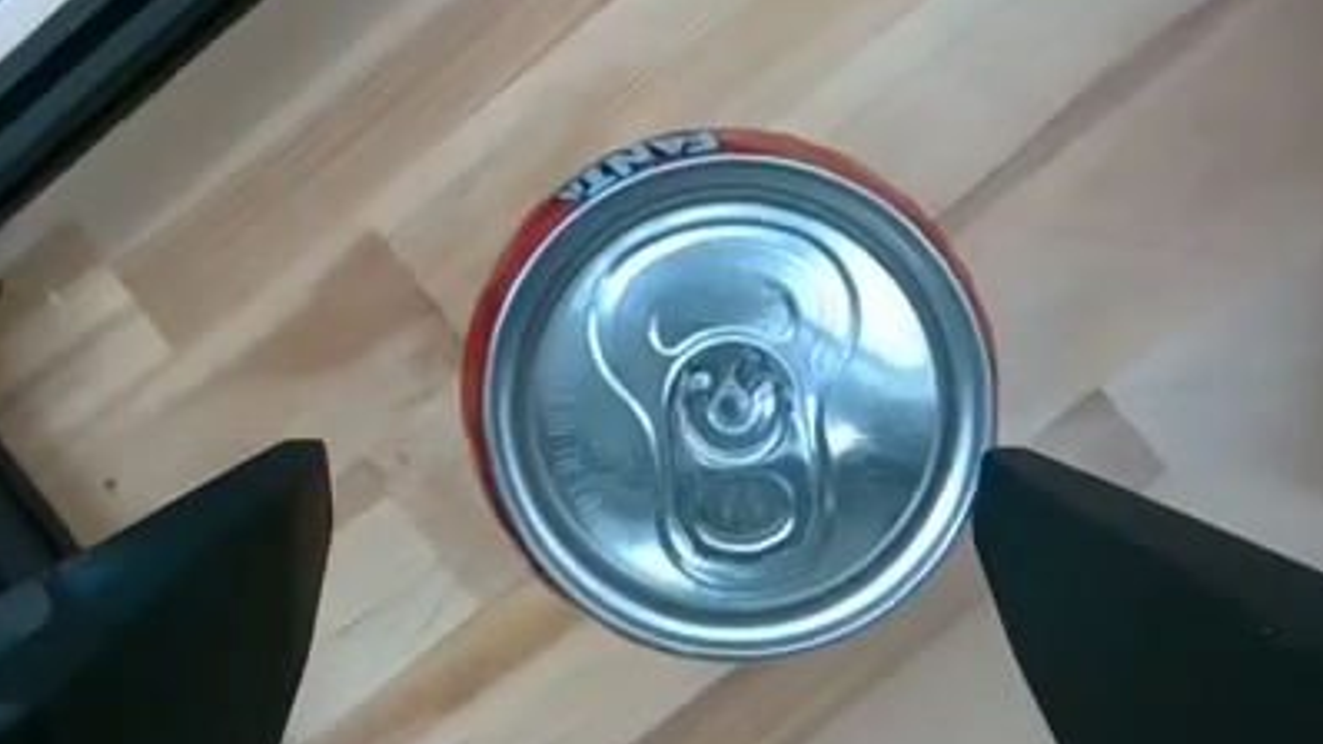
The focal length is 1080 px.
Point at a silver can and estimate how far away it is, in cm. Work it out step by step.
Pixel: (729, 393)
Edges: (586, 174), (879, 613)
Apparent span = sqrt((879 - 586)**2 + (613 - 174)**2) = 528 px
Physical span ~ 5.7 cm
Distance from the camera = focal length * physical span / apparent span = 1080 * 5.7 / 528 = 11.7 cm
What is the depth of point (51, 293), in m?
0.254
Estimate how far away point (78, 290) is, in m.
0.253
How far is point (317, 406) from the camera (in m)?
0.247
